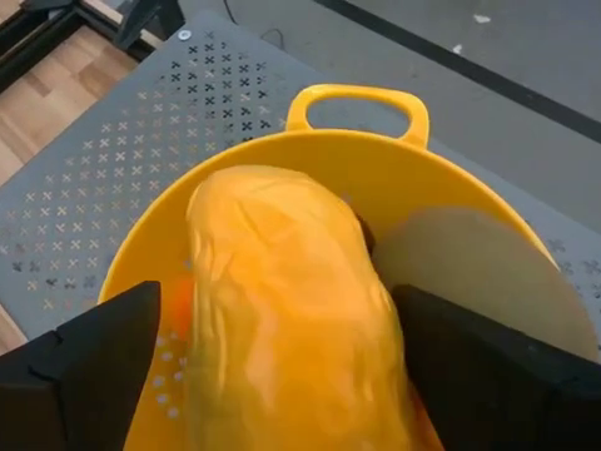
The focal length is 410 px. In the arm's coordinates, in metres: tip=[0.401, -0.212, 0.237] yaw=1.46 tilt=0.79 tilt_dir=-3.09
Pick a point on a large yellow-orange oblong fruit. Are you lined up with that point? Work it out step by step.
Large yellow-orange oblong fruit: pixel (284, 288)
Going straight down, the gripper lands at: (284, 297)
Offset right in the picture: about 0.001 m
Offset up in the picture: about -0.003 m
Picture right, in the arm's axes = (cos(yaw), sin(yaw)) = (cos(1.46), sin(1.46)) = (0.111, 0.994)
Picture up, in the arm's axes = (-sin(yaw), cos(yaw)) = (-0.994, 0.111)
Move = offset right * picture right + offset up * picture up = 0.001 * (0.111, 0.994) + (-0.003) * (-0.994, 0.111) = (0.003, 0.001) m
Goal = tip + move = (0.401, -0.212) + (0.003, 0.001) = (0.404, -0.211) m
Distance to move = sqrt(0.003^2 + 0.001^2) = 0.003 m
Lined up (within 0.02 m)? 0.003 < 0.02, so yes
